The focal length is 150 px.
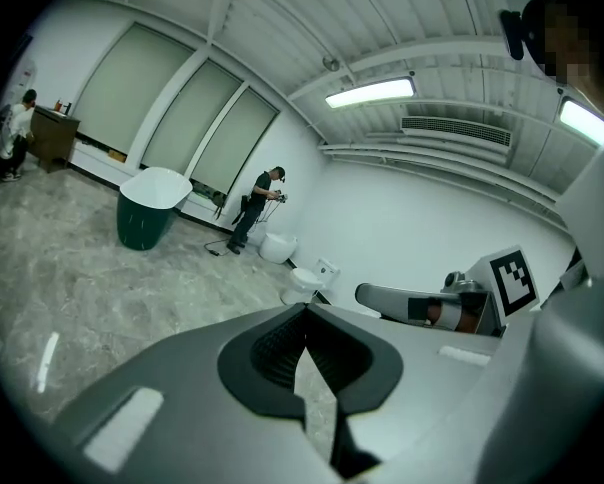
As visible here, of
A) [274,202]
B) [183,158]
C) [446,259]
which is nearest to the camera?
[446,259]

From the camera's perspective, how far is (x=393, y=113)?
1.41 m

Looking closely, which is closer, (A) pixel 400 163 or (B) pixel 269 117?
(A) pixel 400 163

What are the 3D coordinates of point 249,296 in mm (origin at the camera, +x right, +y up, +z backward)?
(-573, -599, -1566)

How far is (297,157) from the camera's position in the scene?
2.78m

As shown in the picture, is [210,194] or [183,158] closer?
[183,158]

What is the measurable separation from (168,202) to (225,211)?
1334mm

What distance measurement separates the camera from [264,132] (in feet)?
7.61

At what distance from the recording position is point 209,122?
1.79 metres

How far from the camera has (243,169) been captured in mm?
2395

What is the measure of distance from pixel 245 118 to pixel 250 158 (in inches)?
28.66

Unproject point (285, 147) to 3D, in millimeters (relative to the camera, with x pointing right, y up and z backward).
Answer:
(-325, 1802, -2569)

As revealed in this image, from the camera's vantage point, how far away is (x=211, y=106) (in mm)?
1664

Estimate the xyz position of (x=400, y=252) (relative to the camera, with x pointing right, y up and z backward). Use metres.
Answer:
(1.282, -0.149, -1.756)

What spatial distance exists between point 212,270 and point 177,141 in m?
2.08

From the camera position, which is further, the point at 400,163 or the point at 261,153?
the point at 261,153

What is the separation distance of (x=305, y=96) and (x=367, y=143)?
131.9 centimetres

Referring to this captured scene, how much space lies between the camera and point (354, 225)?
234.2 cm

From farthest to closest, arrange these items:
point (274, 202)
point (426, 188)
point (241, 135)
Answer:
point (274, 202) > point (241, 135) > point (426, 188)

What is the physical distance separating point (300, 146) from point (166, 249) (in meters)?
2.83

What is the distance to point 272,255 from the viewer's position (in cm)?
267.7

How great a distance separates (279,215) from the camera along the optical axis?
124.20 inches

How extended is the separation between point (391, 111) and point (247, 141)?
2327mm
